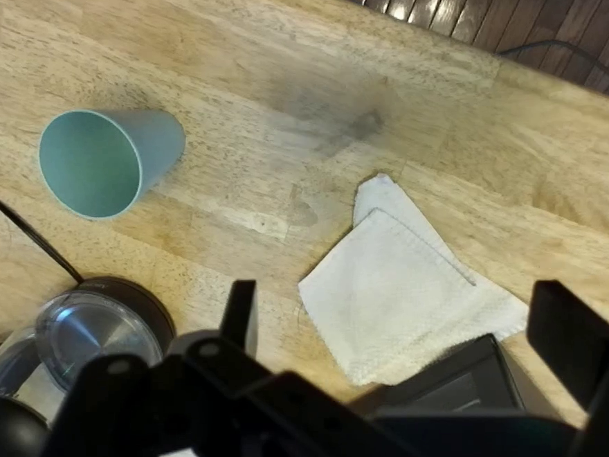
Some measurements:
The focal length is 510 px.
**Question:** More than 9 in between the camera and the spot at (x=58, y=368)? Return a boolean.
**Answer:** true

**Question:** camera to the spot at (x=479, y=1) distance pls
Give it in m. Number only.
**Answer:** 1.218

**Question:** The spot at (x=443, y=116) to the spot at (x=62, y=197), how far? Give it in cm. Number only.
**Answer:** 33.7

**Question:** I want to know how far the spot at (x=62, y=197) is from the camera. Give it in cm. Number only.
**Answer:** 41.8

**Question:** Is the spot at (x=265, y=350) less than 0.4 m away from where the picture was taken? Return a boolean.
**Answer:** false

